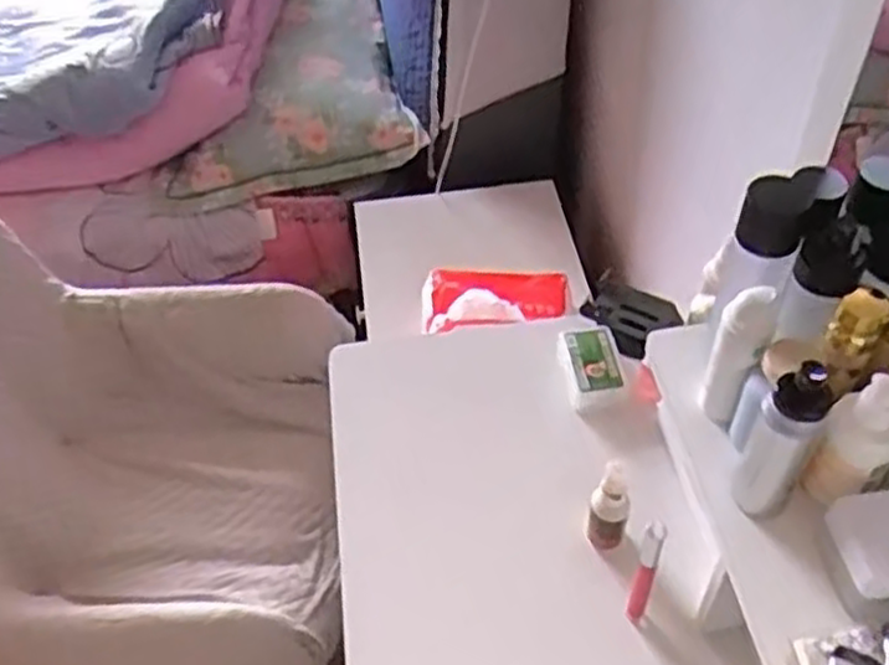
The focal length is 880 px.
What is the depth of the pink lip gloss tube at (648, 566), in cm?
62.3
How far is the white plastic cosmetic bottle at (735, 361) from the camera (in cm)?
61.3
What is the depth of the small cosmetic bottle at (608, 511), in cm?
68.4
